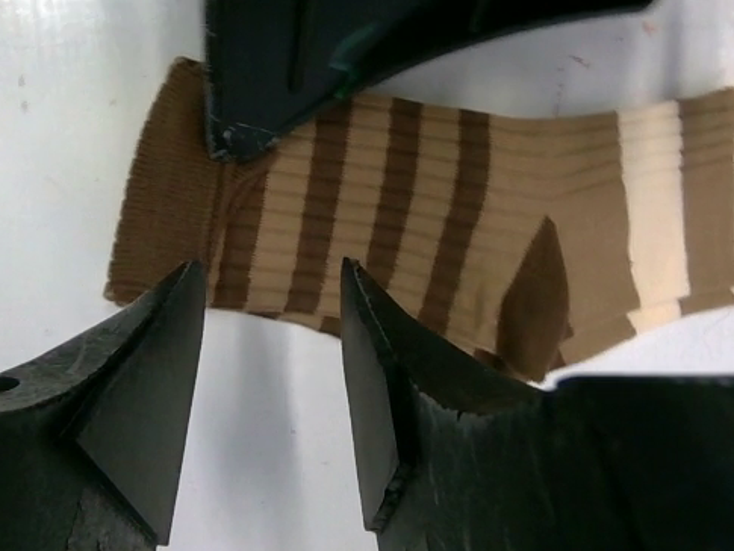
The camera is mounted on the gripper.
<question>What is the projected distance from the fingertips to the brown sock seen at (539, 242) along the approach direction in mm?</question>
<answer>43 millimeters</answer>
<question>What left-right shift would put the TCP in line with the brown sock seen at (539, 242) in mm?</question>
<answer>93 millimeters to the right</answer>
